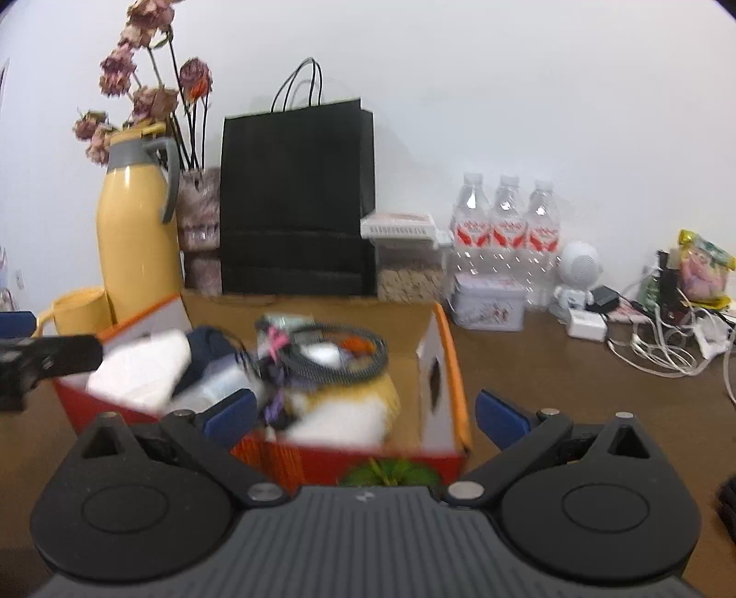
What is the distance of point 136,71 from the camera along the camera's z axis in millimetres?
551

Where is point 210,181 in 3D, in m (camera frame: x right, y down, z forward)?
(-0.272, -0.219, 0.523)

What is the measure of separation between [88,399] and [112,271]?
12.11 inches

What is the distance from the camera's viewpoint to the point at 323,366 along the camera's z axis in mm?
239

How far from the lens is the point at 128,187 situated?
0.387 meters

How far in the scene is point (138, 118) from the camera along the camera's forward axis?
40.2 cm

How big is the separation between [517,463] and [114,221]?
1.759 feet

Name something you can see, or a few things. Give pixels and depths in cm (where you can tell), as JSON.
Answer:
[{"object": "tin", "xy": [487, 303], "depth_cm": 47.0}, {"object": "coiled braided cable", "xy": [339, 353]}, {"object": "black paper bag", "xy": [296, 201], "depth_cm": 50.3}, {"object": "white packet", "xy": [137, 367], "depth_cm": 23.4}, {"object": "white robot toy", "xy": [575, 276], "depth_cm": 49.6}]

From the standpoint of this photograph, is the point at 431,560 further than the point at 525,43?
No

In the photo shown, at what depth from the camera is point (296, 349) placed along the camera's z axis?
245mm

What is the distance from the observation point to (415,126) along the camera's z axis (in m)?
0.529

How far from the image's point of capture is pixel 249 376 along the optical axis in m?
0.256

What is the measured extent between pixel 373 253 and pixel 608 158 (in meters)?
0.473

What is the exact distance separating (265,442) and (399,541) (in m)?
0.146

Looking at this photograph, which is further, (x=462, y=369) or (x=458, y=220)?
(x=458, y=220)

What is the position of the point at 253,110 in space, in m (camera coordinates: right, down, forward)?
(-0.221, -0.385, 0.565)

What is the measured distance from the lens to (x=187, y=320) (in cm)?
41.0

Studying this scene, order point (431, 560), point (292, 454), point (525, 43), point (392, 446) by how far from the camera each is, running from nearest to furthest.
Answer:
point (431, 560) → point (292, 454) → point (392, 446) → point (525, 43)
